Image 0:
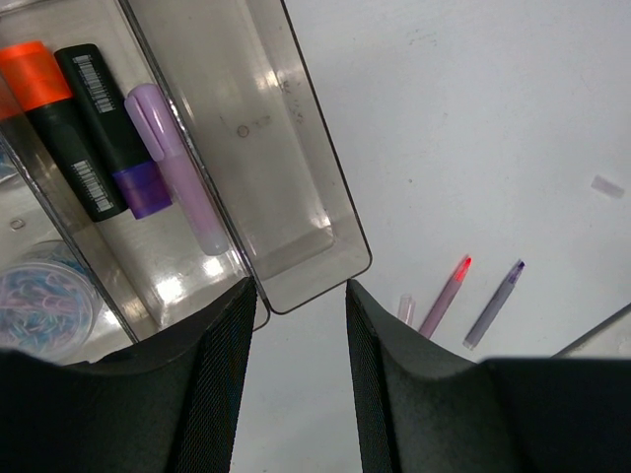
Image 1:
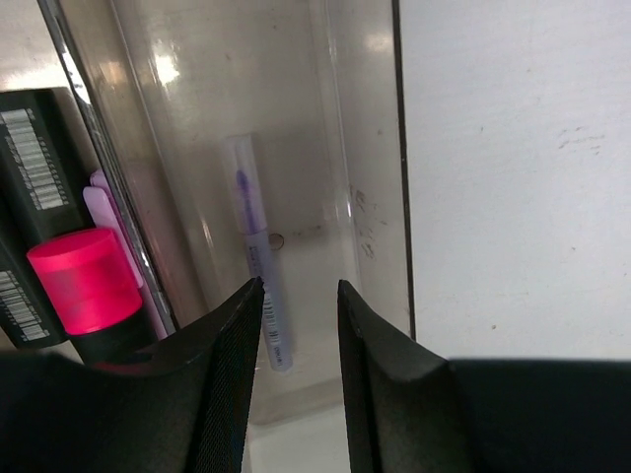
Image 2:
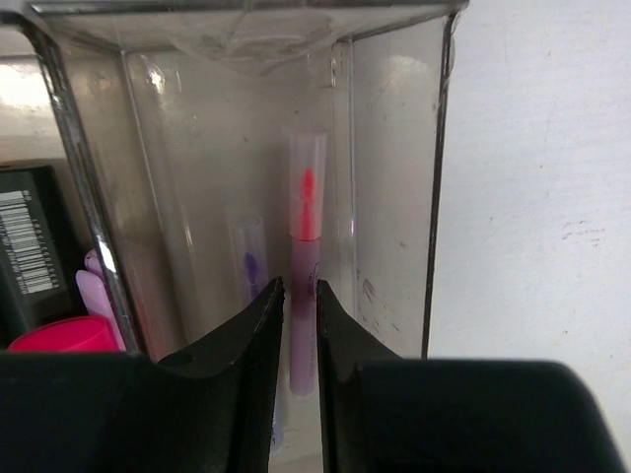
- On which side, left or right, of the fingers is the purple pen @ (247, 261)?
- left
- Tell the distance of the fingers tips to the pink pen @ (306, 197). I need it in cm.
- about 3 centimeters
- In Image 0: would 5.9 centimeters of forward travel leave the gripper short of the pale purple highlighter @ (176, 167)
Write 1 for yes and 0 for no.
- 1
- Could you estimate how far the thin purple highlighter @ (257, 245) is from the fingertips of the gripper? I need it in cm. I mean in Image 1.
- about 3 centimeters
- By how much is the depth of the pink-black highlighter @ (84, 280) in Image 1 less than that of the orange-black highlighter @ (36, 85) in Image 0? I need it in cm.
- 8 centimeters
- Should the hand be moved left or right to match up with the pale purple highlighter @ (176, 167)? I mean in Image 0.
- left
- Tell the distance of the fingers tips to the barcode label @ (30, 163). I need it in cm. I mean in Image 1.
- about 10 centimeters
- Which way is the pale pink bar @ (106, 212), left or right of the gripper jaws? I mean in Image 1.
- left
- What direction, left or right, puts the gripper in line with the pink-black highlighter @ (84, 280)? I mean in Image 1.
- left
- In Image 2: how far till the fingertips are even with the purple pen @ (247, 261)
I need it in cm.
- about 1 centimeter
